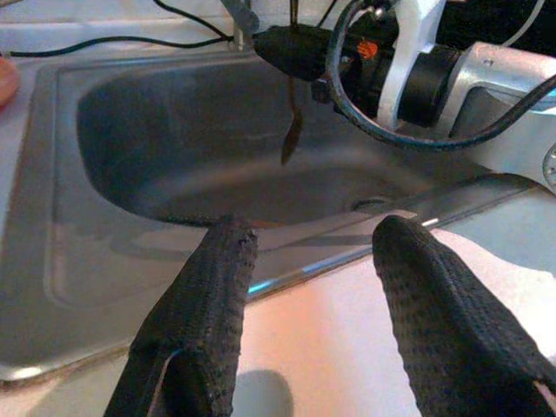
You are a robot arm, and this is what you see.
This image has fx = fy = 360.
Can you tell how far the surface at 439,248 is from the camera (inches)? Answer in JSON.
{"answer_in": 3.2}
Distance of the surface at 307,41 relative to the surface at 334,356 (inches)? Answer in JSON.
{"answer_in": 7.7}
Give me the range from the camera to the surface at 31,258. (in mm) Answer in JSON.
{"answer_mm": 146}
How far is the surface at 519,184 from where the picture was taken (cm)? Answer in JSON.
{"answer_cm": 21.5}
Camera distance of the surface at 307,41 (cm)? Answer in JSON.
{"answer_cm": 22.9}
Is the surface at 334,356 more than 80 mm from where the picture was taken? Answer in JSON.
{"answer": true}
